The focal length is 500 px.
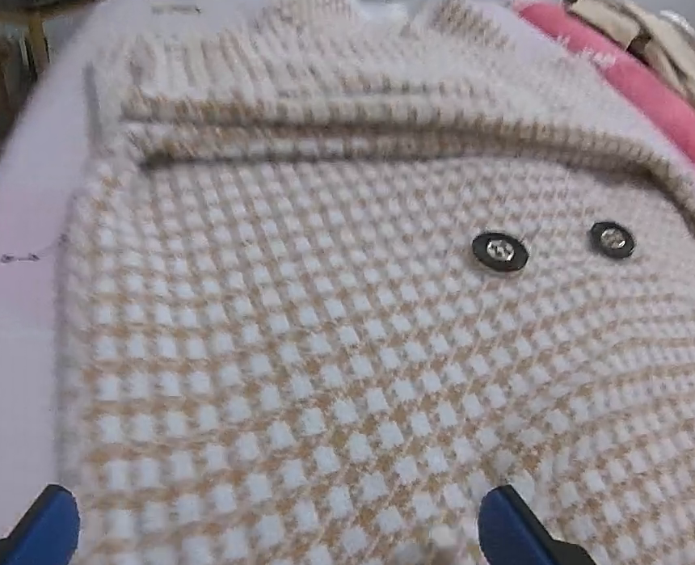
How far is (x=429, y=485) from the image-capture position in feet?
0.434

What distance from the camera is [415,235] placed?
0.213 meters

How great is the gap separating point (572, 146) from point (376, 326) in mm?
203

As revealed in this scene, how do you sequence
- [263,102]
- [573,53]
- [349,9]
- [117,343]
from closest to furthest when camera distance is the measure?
[117,343], [263,102], [349,9], [573,53]

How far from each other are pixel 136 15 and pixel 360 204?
41.2 cm

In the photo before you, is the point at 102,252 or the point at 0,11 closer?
the point at 102,252

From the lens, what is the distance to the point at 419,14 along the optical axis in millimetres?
476

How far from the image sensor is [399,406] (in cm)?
15.2

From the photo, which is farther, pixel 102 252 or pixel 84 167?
pixel 84 167

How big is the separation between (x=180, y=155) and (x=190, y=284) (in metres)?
0.083

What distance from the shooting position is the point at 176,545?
0.369ft

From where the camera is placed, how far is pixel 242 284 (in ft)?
0.591

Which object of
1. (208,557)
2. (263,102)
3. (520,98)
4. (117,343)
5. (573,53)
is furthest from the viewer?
(573,53)

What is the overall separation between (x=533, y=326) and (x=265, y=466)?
113 mm

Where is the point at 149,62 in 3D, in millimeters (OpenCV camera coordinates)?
(-114, -139, 267)

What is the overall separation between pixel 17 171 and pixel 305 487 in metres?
0.241

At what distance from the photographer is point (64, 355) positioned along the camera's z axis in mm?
152

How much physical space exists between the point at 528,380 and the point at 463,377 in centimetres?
2.4

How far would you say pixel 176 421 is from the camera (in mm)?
136

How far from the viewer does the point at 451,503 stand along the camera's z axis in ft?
0.420

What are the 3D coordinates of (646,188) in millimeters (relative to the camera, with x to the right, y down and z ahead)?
(216, -74, 307)

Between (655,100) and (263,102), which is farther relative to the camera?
(655,100)

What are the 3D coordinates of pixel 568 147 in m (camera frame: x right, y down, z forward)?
(0.139, -0.087, 0.283)
